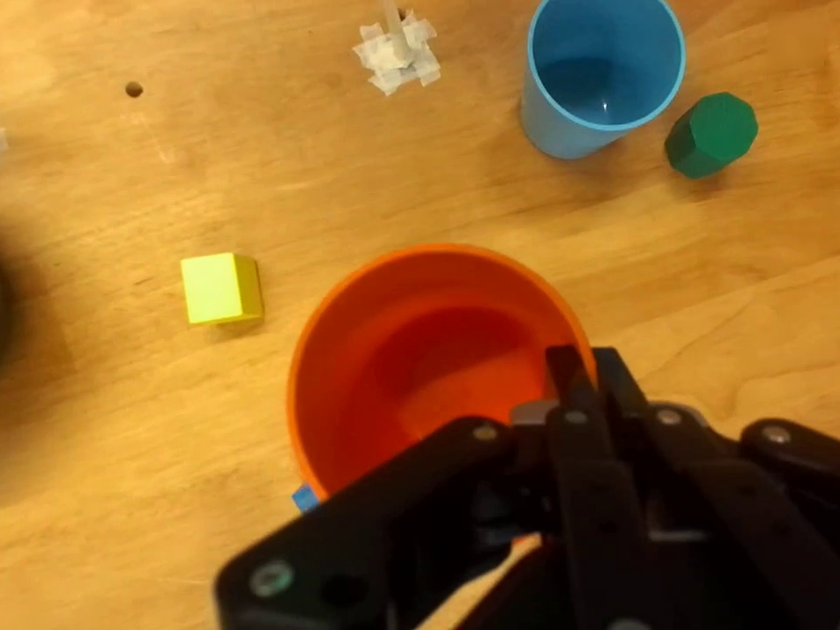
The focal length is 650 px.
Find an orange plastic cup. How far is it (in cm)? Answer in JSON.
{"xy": [443, 358], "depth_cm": 21.9}
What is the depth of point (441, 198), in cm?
38.5
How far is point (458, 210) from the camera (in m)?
0.39
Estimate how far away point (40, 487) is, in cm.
35.9
